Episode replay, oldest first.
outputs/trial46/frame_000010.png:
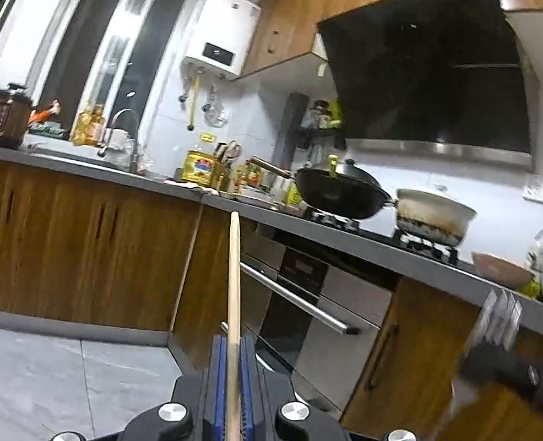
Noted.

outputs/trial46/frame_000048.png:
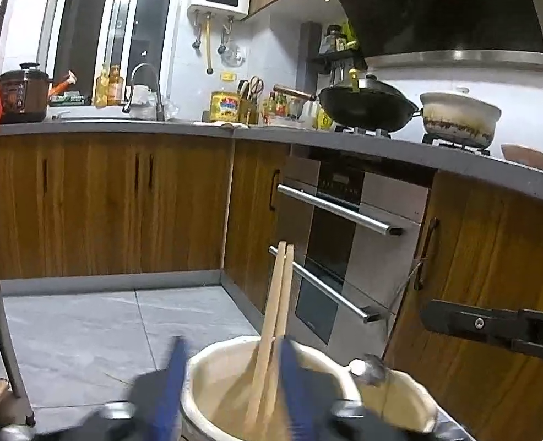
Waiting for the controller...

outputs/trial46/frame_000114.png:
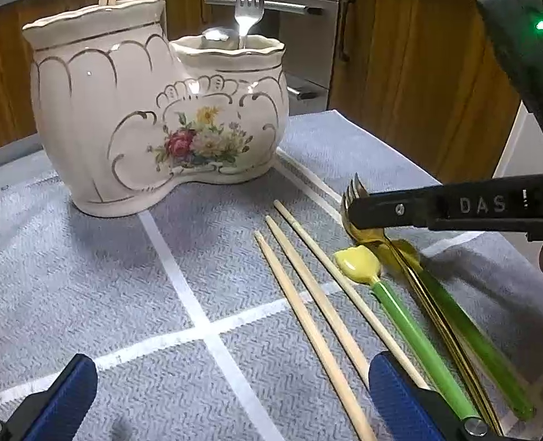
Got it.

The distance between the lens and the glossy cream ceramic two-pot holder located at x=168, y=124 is 19 cm.
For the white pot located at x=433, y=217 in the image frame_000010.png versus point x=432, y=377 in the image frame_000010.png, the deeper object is the white pot located at x=433, y=217 in the image frame_000010.png.
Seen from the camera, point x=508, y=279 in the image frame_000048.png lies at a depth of 47 cm.
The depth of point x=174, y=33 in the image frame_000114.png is 129 cm.
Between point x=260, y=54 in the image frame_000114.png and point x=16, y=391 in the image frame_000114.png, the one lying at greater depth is point x=260, y=54 in the image frame_000114.png.
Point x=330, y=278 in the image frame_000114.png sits 18 cm from the camera.
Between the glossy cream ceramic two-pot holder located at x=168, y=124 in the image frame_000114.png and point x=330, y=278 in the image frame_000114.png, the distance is 13 cm.
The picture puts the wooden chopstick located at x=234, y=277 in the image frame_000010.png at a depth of 15 cm.
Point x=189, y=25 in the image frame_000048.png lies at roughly 178 cm from the camera.
